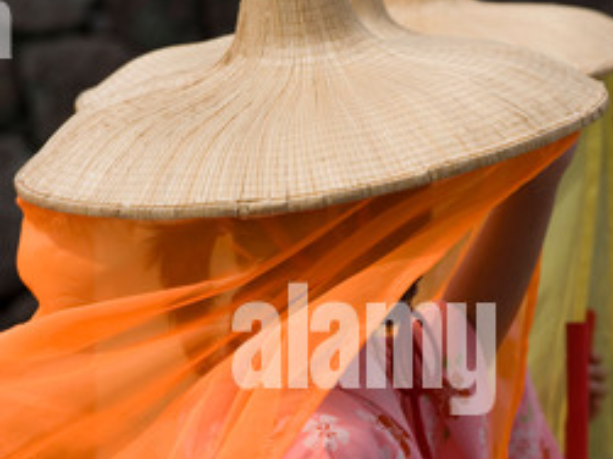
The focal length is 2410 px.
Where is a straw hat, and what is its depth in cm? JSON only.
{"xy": [306, 108], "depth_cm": 226.5}
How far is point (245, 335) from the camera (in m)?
2.282
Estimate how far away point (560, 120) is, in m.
2.244
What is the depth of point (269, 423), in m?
2.202
